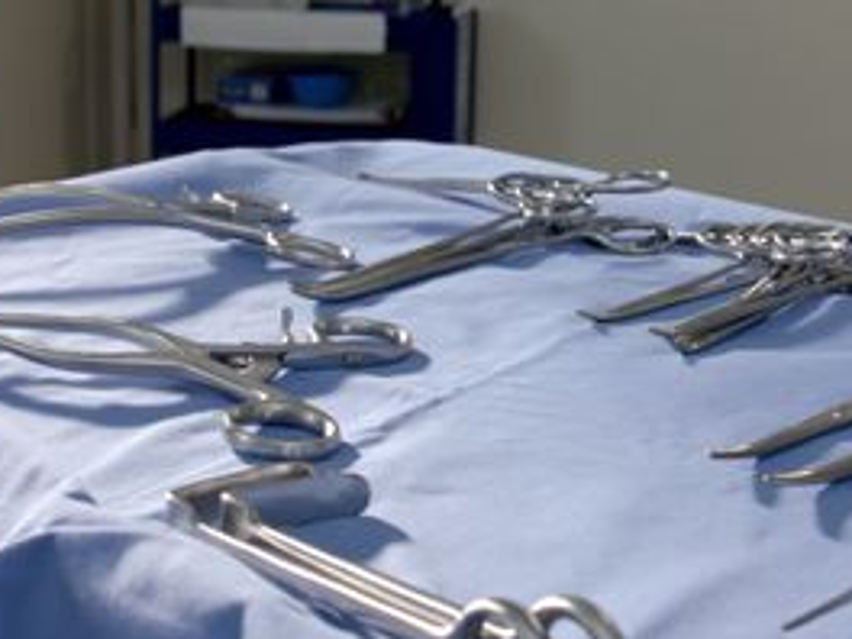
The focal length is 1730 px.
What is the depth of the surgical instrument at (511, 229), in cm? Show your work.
Opposite edges: (294, 290), (667, 227)
True span ≈ 21.4 cm
Apparent span = √((667 − 294)² + (290 − 227)²) = 378 px
Distance = focal length × true span ÷ apparent span = 1730 × 21.4 ÷ 378 = 97.9 cm
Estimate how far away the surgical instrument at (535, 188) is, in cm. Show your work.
Opposite edges: (368, 182), (672, 180)
True span ≈ 19.1 cm
Apparent span = √((672 − 368)² + (182 − 180)²) = 304 px
Distance = focal length × true span ÷ apparent span = 1730 × 19.1 ÷ 304 = 108.7 cm
